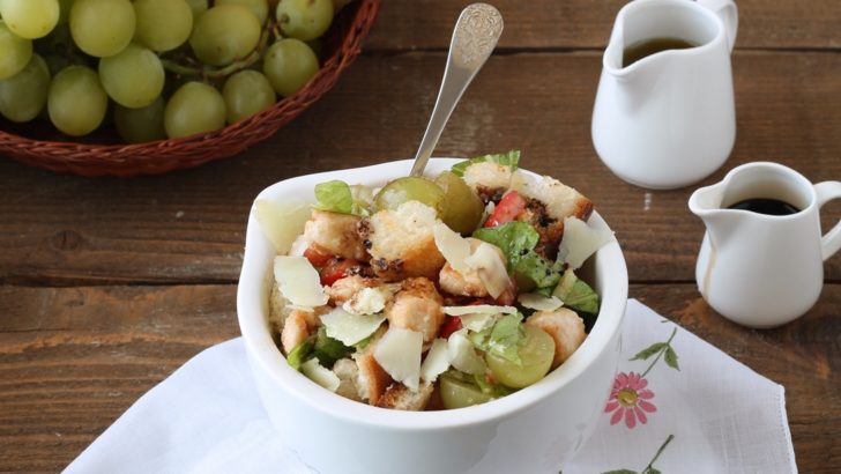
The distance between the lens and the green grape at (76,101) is 0.692 metres.
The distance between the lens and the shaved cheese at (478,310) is 0.512 metres.
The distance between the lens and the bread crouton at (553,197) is 0.555 metres.
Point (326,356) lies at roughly 0.526 metres from the camera.
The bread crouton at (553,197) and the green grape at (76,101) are 0.236 metres apart.
